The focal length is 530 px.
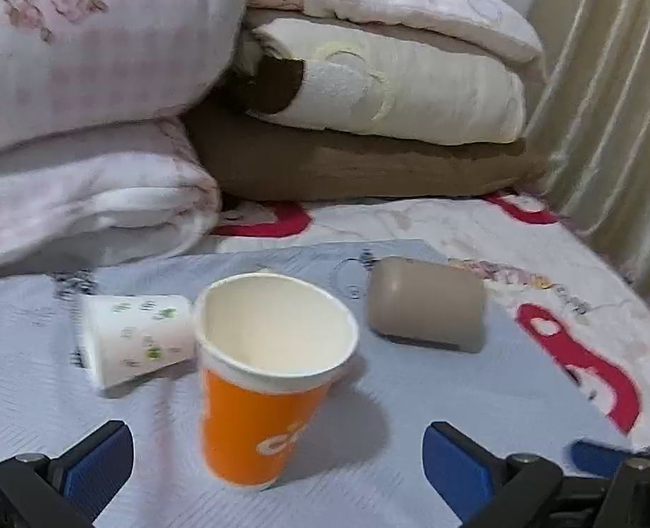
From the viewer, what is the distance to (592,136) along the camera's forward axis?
1194 mm

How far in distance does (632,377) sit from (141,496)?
0.612 m

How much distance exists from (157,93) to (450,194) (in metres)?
0.542

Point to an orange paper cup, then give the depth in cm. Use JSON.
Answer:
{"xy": [266, 386], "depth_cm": 25.4}

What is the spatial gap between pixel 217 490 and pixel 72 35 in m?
0.359

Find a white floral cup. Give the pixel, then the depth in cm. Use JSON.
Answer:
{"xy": [136, 340], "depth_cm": 35.2}

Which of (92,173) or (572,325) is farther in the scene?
(572,325)

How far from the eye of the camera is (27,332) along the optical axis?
15.33 inches

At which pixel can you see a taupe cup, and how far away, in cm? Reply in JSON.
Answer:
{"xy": [428, 305], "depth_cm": 47.5}

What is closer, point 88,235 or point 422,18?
point 88,235

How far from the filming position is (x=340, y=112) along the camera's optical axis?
652mm

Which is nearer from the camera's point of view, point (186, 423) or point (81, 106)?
point (186, 423)

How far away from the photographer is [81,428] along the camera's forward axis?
0.331 m

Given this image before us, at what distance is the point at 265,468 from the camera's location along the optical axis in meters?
0.311

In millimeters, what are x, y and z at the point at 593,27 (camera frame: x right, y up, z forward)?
(697, 612, 1120)

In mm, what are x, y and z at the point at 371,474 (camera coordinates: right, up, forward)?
(37, -156, 367)

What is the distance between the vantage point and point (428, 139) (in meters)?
0.779

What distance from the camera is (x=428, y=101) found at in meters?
0.711

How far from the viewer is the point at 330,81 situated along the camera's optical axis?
24.05 inches

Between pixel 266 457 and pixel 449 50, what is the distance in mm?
645
